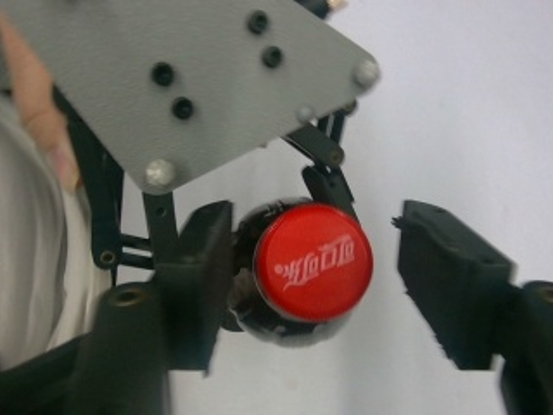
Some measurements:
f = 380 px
How far does the red cap at (x=313, y=261) lie from the point of view of this shot, in mm?
105
the depth at pixel (x=38, y=286), in mm?
293
If I drew a straight line from the red cap at (x=313, y=261) to pixel (x=38, y=286), how long would it be, in mm?
275
Relative to the camera, is pixel (x=286, y=120) farther off than pixel (x=49, y=286)?
No
For this image, determine the depth of pixel (x=470, y=396). Answer in mm.
277
What's the distance from my viewpoint to pixel (x=135, y=149), in mm?
78
